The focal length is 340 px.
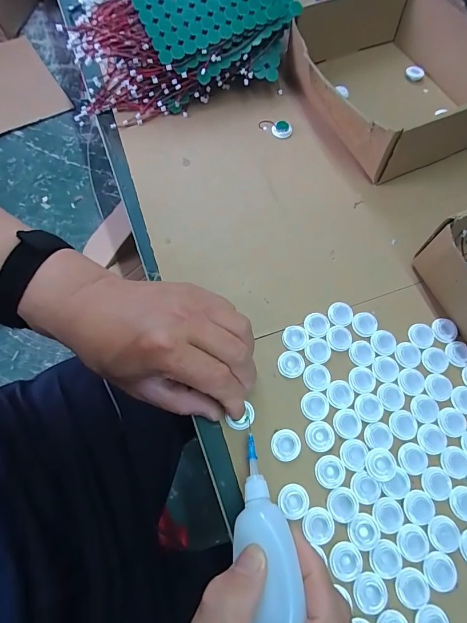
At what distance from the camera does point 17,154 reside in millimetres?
1343

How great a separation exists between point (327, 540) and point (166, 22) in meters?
0.497

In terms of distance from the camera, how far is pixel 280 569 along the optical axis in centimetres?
19.9

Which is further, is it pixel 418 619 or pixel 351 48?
pixel 351 48

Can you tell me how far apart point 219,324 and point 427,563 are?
0.224 m

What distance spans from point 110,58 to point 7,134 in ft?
4.246

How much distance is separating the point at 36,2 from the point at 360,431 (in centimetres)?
221.7

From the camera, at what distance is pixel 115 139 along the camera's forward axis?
39.2cm

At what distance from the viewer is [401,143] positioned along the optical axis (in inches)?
12.32

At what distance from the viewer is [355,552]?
0.242 metres

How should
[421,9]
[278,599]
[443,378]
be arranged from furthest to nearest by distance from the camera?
[421,9] > [443,378] > [278,599]

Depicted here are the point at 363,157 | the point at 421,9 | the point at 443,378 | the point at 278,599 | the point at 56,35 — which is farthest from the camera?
the point at 56,35

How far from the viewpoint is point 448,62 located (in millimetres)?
389

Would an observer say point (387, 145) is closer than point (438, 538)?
No

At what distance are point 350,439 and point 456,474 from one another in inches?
3.33

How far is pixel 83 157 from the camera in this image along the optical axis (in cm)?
133.4

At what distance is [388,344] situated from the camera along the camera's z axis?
29.3 cm

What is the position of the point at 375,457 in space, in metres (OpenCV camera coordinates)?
(0.111, 0.112, 0.259)

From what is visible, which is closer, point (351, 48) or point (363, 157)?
point (363, 157)

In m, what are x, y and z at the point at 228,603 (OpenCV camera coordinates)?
(-0.001, 0.149, 0.181)

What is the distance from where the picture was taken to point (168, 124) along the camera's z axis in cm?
40.1

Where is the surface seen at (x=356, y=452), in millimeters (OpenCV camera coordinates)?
(98, 110, 264)

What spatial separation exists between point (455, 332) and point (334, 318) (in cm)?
11.1
